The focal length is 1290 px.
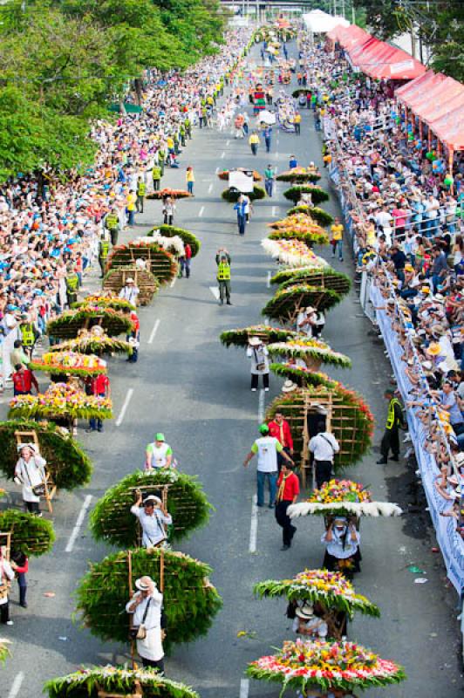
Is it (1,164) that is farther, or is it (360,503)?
(1,164)

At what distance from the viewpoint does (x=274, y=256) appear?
38.4m

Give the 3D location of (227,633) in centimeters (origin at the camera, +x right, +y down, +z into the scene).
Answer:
(-7, 400, 1817)

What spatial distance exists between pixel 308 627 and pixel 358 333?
17.8m

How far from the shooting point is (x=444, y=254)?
106 feet

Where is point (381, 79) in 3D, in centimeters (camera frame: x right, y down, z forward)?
(816, -1469, 7056)

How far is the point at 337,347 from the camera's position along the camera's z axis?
3209 cm

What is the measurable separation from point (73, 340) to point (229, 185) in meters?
20.9

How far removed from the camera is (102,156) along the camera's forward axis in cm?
5681

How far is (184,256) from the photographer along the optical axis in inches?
1518

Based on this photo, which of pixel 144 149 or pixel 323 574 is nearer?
pixel 323 574

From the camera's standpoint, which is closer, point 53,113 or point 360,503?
point 360,503

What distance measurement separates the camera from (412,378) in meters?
24.4

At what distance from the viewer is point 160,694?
46.8 ft

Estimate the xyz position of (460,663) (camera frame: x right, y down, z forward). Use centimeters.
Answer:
(305, 420, 1727)

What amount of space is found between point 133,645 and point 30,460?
5.48 metres

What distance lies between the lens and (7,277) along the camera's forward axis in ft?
110

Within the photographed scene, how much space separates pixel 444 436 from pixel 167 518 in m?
4.84

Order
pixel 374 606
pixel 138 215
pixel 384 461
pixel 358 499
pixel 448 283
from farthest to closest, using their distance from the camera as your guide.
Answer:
1. pixel 138 215
2. pixel 448 283
3. pixel 384 461
4. pixel 358 499
5. pixel 374 606

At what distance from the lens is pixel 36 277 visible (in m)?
34.1

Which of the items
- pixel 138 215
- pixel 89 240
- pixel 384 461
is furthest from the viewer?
pixel 138 215

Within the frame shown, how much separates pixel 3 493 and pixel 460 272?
1453 cm

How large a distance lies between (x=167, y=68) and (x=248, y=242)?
34.2 meters
